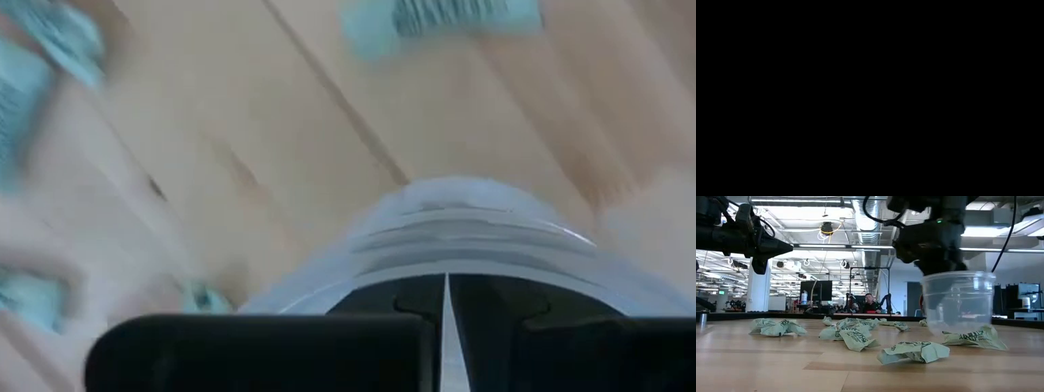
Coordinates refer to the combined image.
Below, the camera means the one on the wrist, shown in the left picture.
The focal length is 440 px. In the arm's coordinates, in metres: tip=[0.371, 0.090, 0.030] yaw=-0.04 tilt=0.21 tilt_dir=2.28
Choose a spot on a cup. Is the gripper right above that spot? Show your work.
Cup: at (462, 244)
Going straight down, the gripper lands at: (449, 180)
Error right in the image ~ 0.005 m
Error up in the image ~ 0.005 m (measured parallel to the ground, though from here the point appears below the landing spot)
Image right, in the arm's axes = (cos(yaw), sin(yaw)) = (cos(-0.04), sin(-0.04)) = (0.999, -0.040)
Image up, in the arm's axes = (-sin(yaw), cos(yaw)) = (0.040, 0.999)
Move = error right * image right + error up * image up = 0.005 * (0.999, -0.040) + 0.005 * (0.040, 0.999) = (0.005, 0.005) m
Target = tip + move = (0.371, 0.090) + (0.005, 0.005) = (0.376, 0.095) m
Distance to move = sqrt(0.005**2 + 0.005**2) = 0.007 m
Lined up (within 0.02 m)? 0.007 < 0.02, so yes
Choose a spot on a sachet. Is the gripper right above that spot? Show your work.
Sachet: at (440, 6)
Going straight down, the gripper lands at: (449, 180)
Error right in the image ~ -0.004 m
Error up in the image ~ 0.057 m
Image right, in the arm's axes = (cos(yaw), sin(yaw)) = (cos(-0.04), sin(-0.04)) = (0.999, -0.040)
Image up, in the arm's axes = (-sin(yaw), cos(yaw)) = (0.040, 0.999)
Move = error right * image right + error up * image up = -0.004 * (0.999, -0.040) + 0.057 * (0.040, 0.999) = (-0.002, 0.057) m
Target = tip + move = (0.371, 0.090) + (-0.002, 0.057) = (0.369, 0.147) m
Distance to move = sqrt((-0.002)**2 + 0.057**2) = 0.057 m
Lined up (within 0.02 m)? 0.057 >= 0.02, so no
